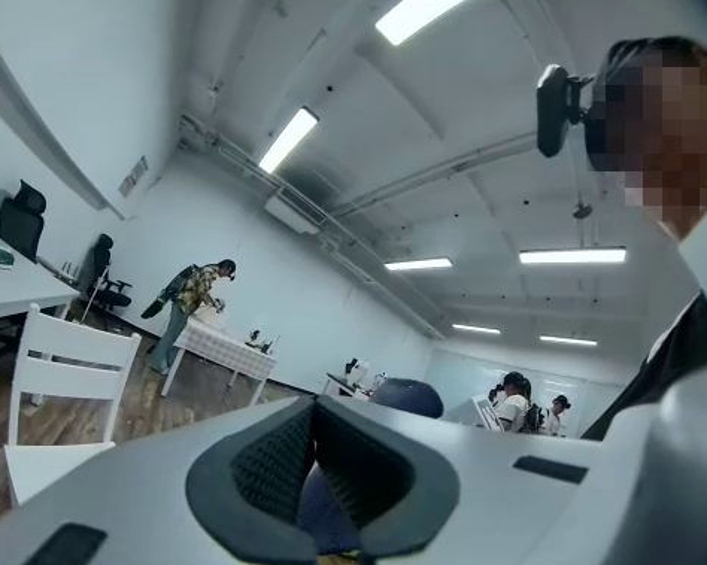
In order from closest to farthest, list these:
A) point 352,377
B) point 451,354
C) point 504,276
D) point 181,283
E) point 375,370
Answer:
1. point 181,283
2. point 352,377
3. point 504,276
4. point 375,370
5. point 451,354

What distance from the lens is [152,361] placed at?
1.727 metres

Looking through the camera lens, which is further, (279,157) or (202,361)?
(202,361)

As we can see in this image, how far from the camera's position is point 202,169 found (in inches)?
113.29

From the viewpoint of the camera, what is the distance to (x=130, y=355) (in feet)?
1.522

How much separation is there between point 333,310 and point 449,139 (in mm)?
3366

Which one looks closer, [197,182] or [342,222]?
[197,182]

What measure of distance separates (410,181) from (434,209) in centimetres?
71.4

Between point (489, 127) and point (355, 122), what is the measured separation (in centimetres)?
133.9

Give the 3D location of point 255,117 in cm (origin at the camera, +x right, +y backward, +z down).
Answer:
(-112.4, -226.5, -208.2)

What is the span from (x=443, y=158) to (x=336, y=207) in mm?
1959

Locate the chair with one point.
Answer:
[66, 360]

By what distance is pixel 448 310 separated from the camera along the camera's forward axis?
236.51 inches

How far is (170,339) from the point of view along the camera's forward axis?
1894 millimetres

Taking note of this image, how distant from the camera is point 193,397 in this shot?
67.80 inches

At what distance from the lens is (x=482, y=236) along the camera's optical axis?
129.43 inches

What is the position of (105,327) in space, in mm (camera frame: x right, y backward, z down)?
(-2906, -1663, 513)

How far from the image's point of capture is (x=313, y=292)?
410.7 centimetres
